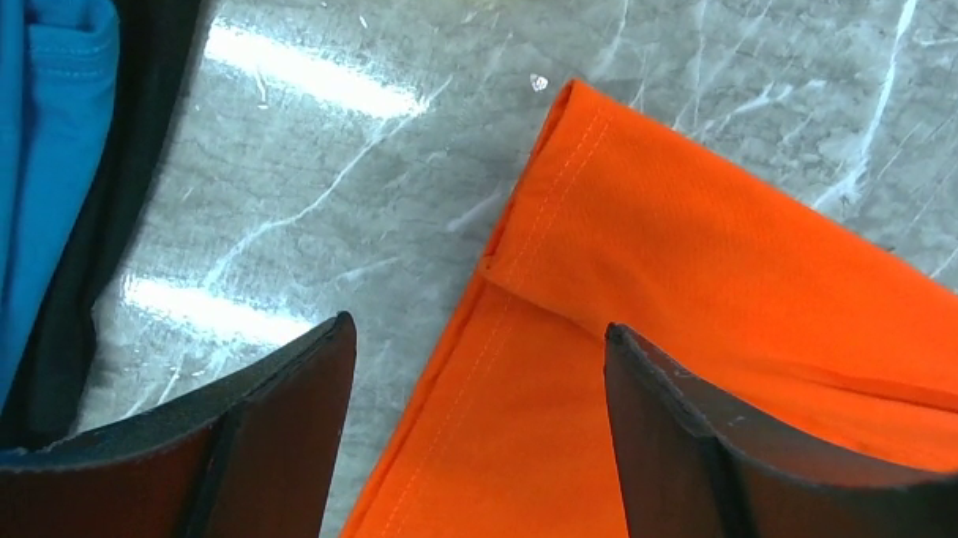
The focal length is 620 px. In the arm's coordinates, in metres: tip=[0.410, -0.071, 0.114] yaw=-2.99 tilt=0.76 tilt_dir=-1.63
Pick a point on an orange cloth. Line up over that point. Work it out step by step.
Orange cloth: at (485, 529)
Spot straight below the gripper: (441, 271)
Offset right in the picture ≈ 0.019 m
Offset up in the picture ≈ -0.114 m
Picture right, in the arm's axes = (cos(yaw), sin(yaw)) = (cos(-2.99), sin(-2.99)) = (-0.989, -0.151)
Picture up, in the arm's axes = (-sin(yaw), cos(yaw)) = (0.151, -0.989)
Move = offset right * picture right + offset up * picture up = 0.019 * (-0.989, -0.151) + (-0.114) * (0.151, -0.989) = (-0.036, 0.110) m
Target = tip + move = (0.410, -0.071) + (-0.036, 0.110) = (0.374, 0.039) m
Length of the move = sqrt((-0.036)^2 + 0.110^2) = 0.116 m
Lined up before the move (within 0.02 m)? 0.116 >= 0.02, so no
